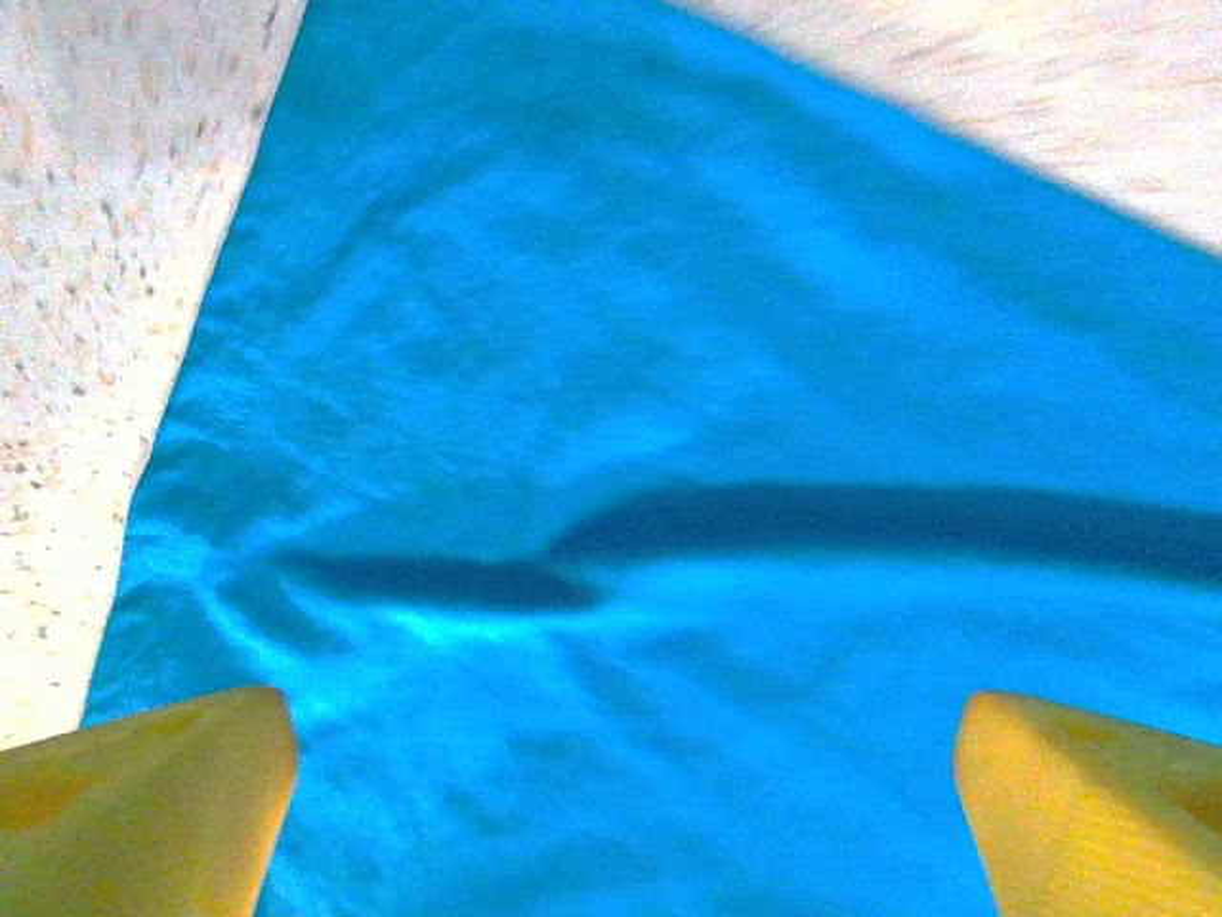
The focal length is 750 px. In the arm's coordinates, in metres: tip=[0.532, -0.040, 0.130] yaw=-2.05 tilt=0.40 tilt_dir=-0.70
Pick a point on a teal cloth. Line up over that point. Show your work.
Teal cloth: at (659, 421)
Spot straight below the gripper: (587, 546)
Error right in the picture: about 0.020 m
Error up in the picture: about 0.034 m
Picture right, in the arm's axes = (cos(yaw), sin(yaw)) = (cos(-2.05), sin(-2.05)) = (-0.461, -0.887)
Picture up, in the arm's axes = (-sin(yaw), cos(yaw)) = (0.887, -0.461)
Move = error right * picture right + error up * picture up = 0.020 * (-0.461, -0.887) + 0.034 * (0.887, -0.461) = (0.021, -0.033) m
Target = tip + move = (0.532, -0.040) + (0.021, -0.033) = (0.553, -0.073) m
Distance to move = sqrt(0.021^2 + (-0.033)^2) = 0.039 m
Already lined up (within 0.02 m)? 0.039 >= 0.02, so no
